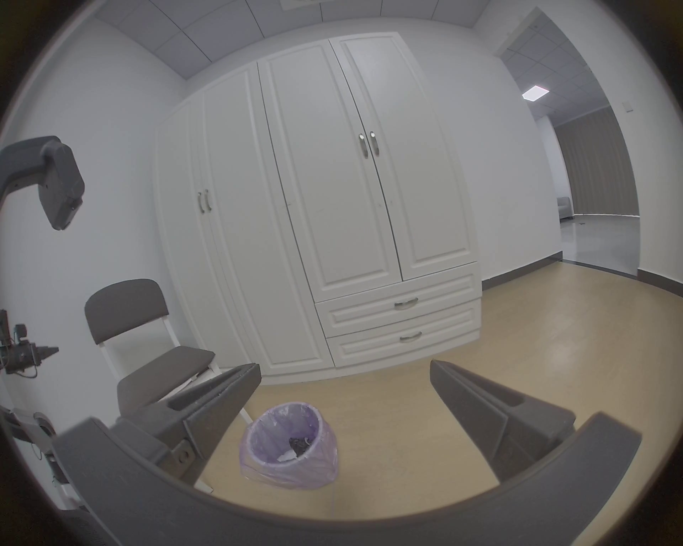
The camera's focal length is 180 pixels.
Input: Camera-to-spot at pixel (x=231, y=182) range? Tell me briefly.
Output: About 70.8 cm.
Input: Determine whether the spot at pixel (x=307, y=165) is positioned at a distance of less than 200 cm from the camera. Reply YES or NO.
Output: YES
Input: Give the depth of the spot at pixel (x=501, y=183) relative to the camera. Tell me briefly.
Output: 113.1 cm, roughly.
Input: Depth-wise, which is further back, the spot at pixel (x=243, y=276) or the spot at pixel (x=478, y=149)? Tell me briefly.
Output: Farther: the spot at pixel (x=478, y=149)
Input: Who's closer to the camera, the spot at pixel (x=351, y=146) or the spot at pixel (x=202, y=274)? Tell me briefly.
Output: The closer one is the spot at pixel (x=351, y=146).
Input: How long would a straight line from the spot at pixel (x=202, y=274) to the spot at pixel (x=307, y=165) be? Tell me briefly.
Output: Approximately 74.1 cm.
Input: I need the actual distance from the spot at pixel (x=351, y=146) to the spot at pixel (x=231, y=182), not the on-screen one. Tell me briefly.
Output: ~55.2 cm
